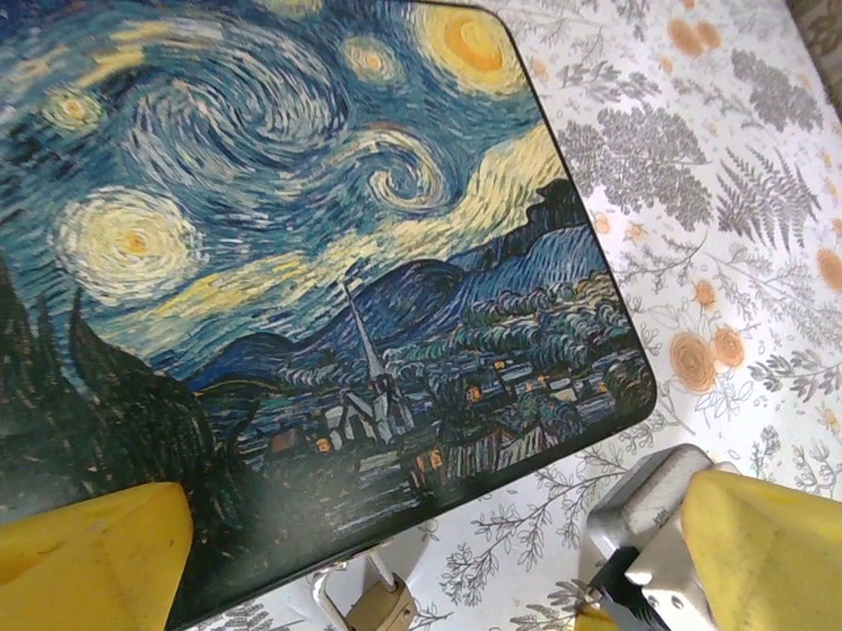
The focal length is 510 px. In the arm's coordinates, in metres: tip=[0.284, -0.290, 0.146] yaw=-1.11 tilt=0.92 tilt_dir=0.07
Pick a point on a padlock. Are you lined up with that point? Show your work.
Padlock: at (384, 607)
Going straight down, the gripper lands at: (359, 508)
Error right in the image ≈ 0.031 m
Error up in the image ≈ -0.033 m
Image right, in the arm's axes = (cos(yaw), sin(yaw)) = (cos(-1.11), sin(-1.11)) = (0.445, -0.896)
Image up, in the arm's axes = (-sin(yaw), cos(yaw)) = (0.896, 0.445)
Move = error right × image right + error up × image up = 0.031 × (0.445, -0.896) + (-0.033) × (0.896, 0.445) = (-0.016, -0.042) m
Target = tip + move = (0.284, -0.290) + (-0.016, -0.042) = (0.268, -0.332) m
Distance to move = √((-0.016)² + (-0.042)²) = 0.045 m
Lined up (within 0.02 m)? 0.045 ≥ 0.02, so no
